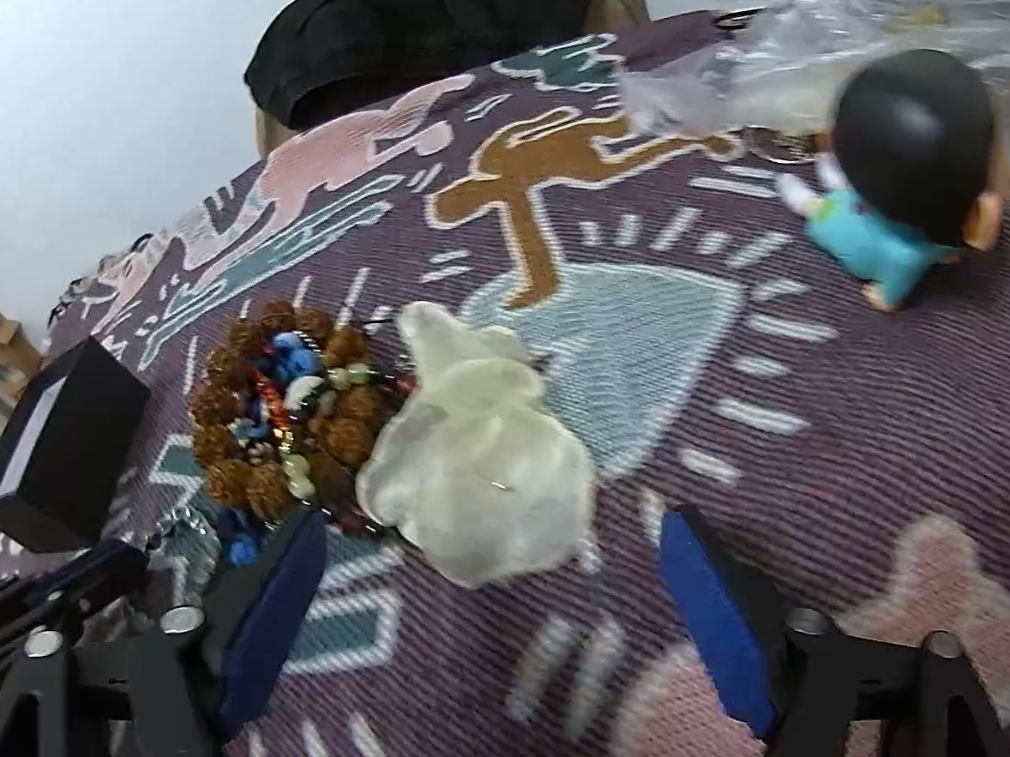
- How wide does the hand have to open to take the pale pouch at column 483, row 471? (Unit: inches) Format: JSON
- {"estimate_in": 2.7}
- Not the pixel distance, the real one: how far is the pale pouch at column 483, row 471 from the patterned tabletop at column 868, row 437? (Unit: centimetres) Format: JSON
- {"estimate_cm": 11.8}
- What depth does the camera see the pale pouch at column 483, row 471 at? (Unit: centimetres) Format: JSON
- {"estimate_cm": 15.8}
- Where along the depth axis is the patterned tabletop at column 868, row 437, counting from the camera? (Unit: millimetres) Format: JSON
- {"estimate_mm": 124}
